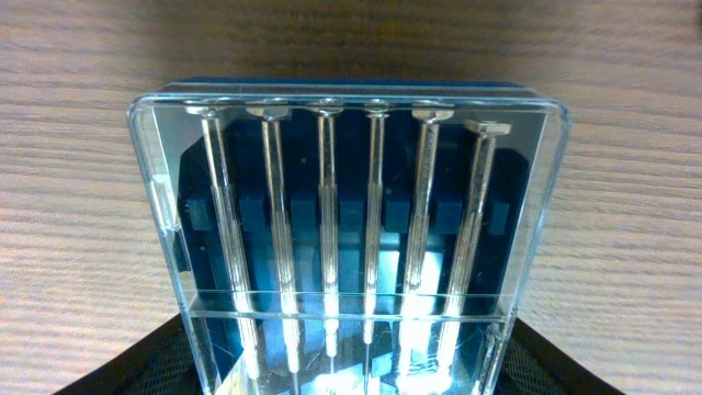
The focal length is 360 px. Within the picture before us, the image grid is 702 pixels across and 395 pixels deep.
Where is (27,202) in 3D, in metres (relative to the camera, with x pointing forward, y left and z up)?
(0.101, 0.093, -0.001)

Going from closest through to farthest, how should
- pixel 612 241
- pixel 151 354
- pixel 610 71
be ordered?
pixel 151 354 → pixel 610 71 → pixel 612 241

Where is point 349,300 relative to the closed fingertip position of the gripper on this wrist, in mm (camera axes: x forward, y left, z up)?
(-17, 0, 11)

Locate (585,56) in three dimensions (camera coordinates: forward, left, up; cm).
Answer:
(8.4, -5.5, 3.4)

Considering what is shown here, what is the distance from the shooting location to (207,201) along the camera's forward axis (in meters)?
0.07

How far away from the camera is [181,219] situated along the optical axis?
0.229 ft

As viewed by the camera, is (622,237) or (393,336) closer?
(393,336)

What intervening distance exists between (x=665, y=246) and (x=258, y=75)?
0.415 ft

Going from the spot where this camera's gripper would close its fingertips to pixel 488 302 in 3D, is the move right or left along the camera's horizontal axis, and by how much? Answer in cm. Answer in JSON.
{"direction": "right", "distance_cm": 3.0}

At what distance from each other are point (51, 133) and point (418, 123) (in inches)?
3.75

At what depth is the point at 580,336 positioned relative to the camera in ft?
0.40

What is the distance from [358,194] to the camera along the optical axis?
0.07m

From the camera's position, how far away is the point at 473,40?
0.08m

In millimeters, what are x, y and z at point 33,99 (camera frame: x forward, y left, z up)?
(88, 80, 25)

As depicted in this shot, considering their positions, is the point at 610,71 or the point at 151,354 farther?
the point at 610,71

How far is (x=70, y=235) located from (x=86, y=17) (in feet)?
0.20

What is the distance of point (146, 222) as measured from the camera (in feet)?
0.34

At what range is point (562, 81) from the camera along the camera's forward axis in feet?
0.28

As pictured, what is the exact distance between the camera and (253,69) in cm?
8.5

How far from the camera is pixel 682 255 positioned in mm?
107

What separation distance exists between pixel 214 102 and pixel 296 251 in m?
0.03

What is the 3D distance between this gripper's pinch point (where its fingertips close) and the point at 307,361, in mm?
15

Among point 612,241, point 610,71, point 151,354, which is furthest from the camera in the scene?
point 612,241

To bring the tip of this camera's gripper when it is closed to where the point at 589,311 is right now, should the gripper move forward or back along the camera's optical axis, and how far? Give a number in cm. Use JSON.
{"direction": "forward", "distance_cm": 2.2}

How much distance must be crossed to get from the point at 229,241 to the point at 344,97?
3.7 centimetres

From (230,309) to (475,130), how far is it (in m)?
0.06
